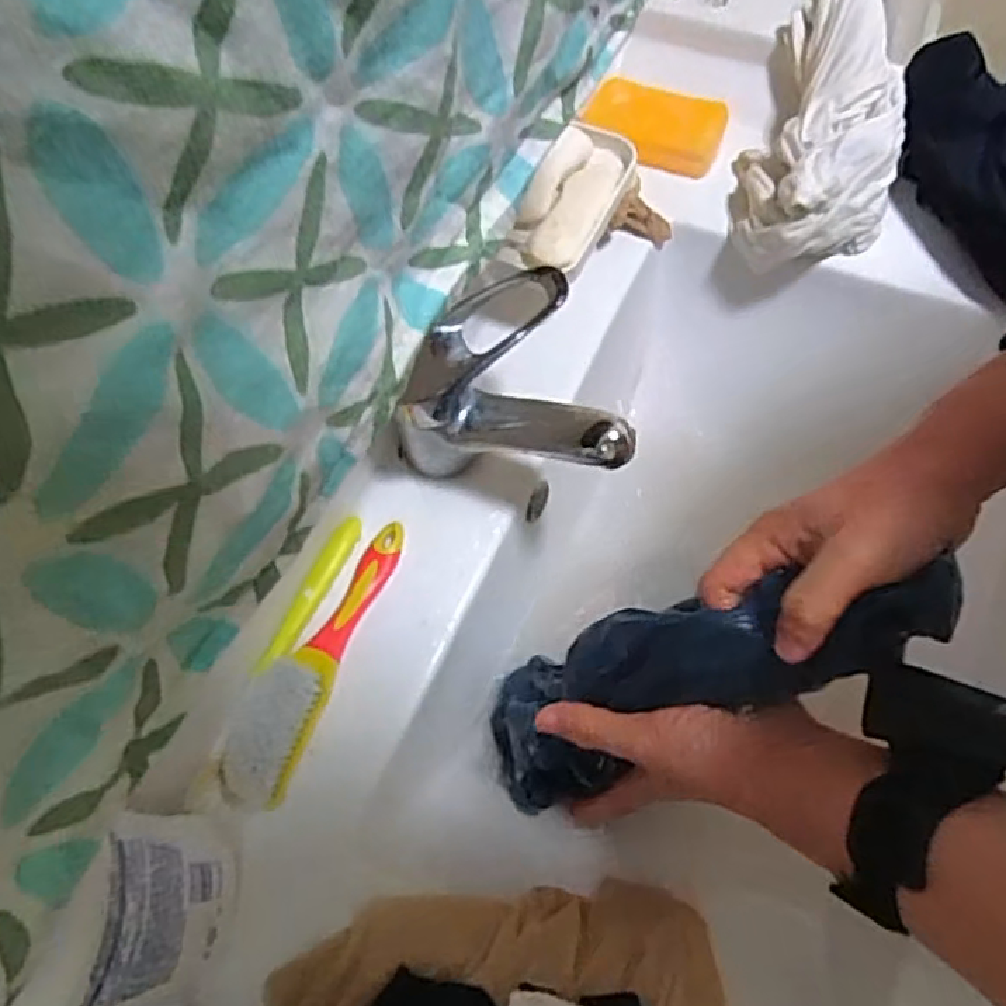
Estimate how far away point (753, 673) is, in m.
0.42
